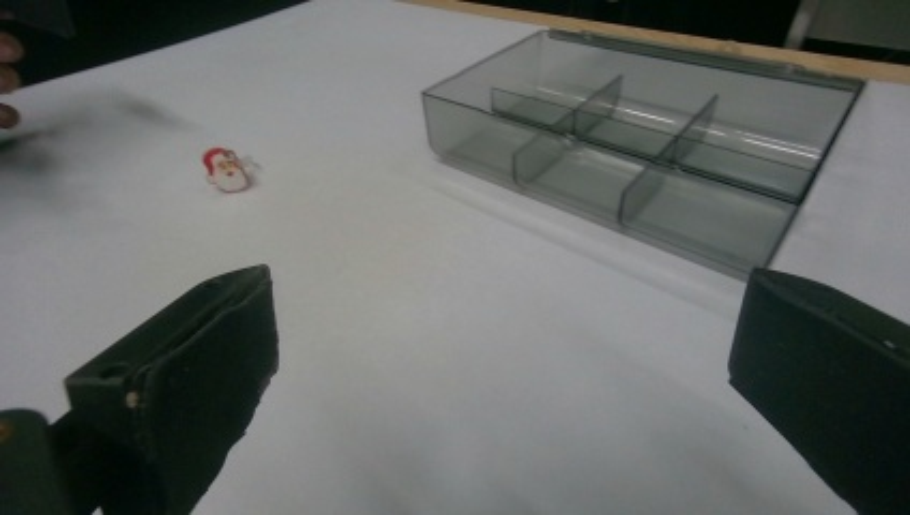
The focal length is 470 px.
Say the depth of the small Santa charm.

~27.1 cm

How wide should I open the fingers to get around the small Santa charm?

~2.2 cm

